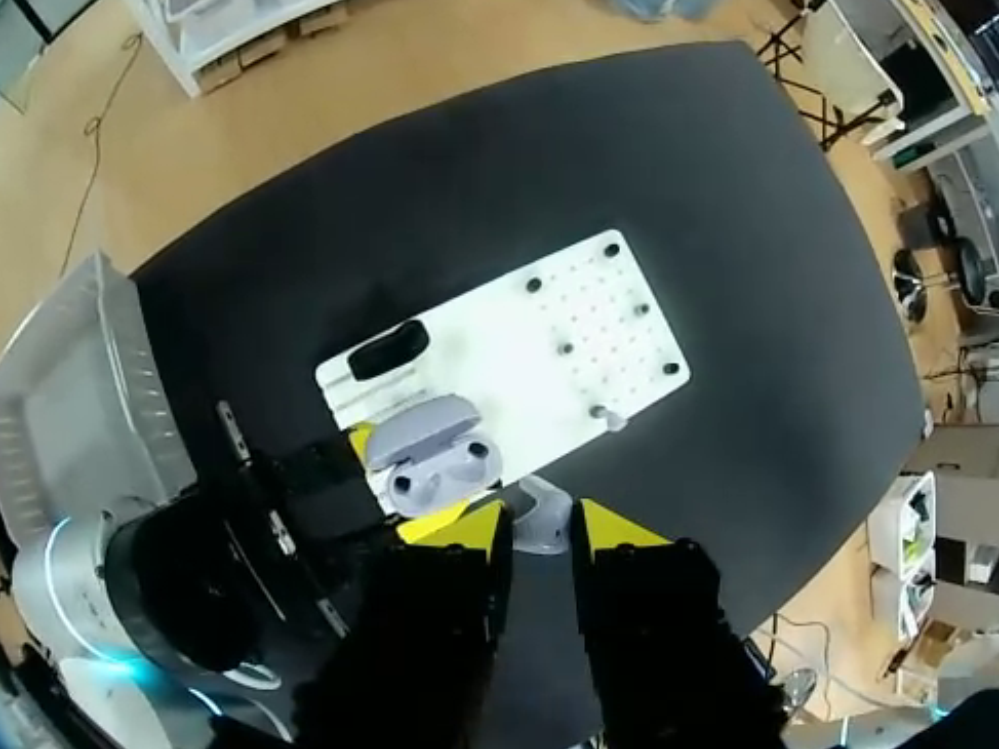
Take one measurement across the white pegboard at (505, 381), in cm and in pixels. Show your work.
True size ≈ 15.6 cm
Edge pixels: (464, 296), (546, 464)
Apparent size = √((546 − 464)² + (464 − 296)²) = 187 px
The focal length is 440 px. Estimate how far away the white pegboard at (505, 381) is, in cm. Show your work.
Depth = focal length × true size ÷ apparent size = 440 × 15.6 ÷ 187 = 36.7 cm
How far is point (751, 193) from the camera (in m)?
0.444
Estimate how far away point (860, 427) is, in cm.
45.4
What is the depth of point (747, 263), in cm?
43.1
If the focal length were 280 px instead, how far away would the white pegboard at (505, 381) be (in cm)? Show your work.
Depth = focal length × true size ÷ apparent size = 280 × 15.6 ÷ 187 = 23.4 cm
